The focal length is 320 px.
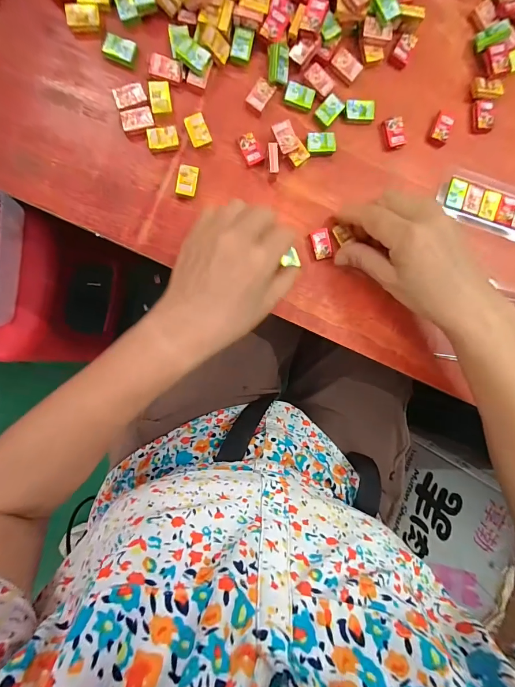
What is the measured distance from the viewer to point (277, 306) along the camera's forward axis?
0.983ft

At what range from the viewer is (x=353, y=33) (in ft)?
0.940

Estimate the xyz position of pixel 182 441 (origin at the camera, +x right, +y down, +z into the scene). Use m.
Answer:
(-0.079, 0.104, 0.341)

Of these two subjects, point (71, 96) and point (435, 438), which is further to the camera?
point (435, 438)

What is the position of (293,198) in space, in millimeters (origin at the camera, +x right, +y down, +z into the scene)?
(33, -134, 296)

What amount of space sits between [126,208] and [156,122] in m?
0.077

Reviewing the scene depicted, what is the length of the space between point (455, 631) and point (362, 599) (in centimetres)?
6.6

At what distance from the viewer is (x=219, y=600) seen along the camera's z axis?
0.553 feet

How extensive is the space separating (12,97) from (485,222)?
0.429m

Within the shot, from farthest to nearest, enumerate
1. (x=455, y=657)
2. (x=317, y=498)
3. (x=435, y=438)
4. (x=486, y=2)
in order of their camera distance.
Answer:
(x=435, y=438) > (x=486, y=2) > (x=317, y=498) > (x=455, y=657)

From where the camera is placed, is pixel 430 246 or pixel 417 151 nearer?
pixel 430 246

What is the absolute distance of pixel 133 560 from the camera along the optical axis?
17.7cm

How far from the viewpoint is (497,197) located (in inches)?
11.82

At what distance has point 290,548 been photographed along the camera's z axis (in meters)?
0.215

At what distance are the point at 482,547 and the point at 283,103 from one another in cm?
58.1

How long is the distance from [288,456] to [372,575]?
12.7cm

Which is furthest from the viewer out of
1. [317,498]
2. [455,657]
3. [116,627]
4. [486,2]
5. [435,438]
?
[435,438]

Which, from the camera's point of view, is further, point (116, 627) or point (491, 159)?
point (491, 159)

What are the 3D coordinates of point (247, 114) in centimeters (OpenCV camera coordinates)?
(-0.8, -20.0, 28.1)

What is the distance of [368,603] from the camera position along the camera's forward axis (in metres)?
0.197

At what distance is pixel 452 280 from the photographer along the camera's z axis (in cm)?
23.1

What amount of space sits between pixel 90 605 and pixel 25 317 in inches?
22.33

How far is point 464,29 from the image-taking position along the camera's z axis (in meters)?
0.295
